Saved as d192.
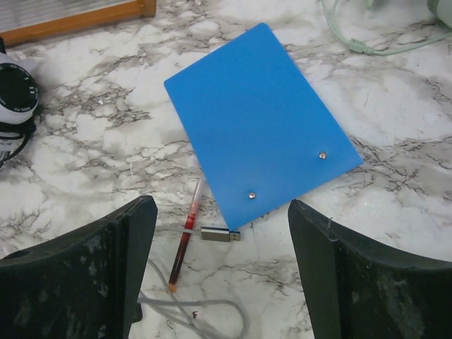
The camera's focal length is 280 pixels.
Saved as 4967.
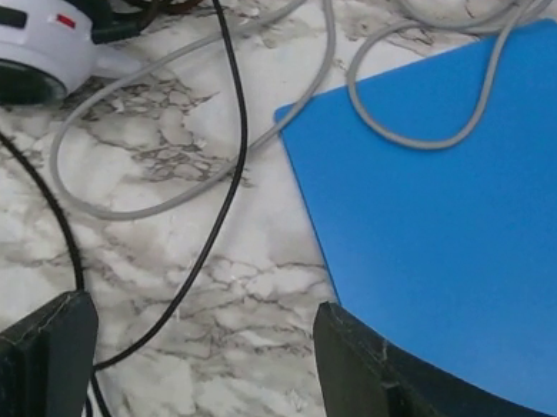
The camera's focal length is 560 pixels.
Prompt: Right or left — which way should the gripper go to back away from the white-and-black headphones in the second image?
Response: Right

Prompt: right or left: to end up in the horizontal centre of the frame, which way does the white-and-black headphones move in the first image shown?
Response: Right

